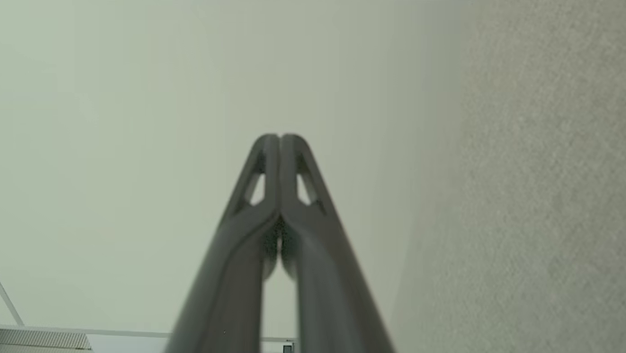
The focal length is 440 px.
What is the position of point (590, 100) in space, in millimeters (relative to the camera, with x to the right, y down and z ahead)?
(131, -36, 211)

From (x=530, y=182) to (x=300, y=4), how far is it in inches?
19.72

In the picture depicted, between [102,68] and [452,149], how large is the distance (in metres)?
0.612

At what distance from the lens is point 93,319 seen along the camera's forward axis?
1259mm

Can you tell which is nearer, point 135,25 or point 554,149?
point 554,149

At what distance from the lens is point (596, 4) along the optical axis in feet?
0.668

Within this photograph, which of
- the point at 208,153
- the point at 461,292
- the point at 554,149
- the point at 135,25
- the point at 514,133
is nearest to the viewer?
the point at 554,149

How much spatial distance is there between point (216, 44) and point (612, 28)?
1.993ft

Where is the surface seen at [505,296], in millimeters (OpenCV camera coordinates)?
(122, 76, 298)

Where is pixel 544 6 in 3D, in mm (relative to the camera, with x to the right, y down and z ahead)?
(133, -97, 249)

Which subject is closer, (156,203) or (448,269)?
(448,269)

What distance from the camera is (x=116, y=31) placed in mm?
685

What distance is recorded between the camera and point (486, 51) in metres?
0.334

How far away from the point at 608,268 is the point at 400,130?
0.640m

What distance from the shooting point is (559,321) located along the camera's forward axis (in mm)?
241

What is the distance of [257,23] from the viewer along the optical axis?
26.81 inches

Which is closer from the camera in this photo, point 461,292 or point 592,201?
point 592,201

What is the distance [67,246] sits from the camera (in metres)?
1.042

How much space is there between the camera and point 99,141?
0.837 metres

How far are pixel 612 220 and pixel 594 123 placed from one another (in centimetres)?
4.4

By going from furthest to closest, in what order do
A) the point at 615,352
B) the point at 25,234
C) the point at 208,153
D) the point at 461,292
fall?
the point at 25,234, the point at 208,153, the point at 461,292, the point at 615,352

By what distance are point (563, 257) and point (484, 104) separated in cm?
13.5

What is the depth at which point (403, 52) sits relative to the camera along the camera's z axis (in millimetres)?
722
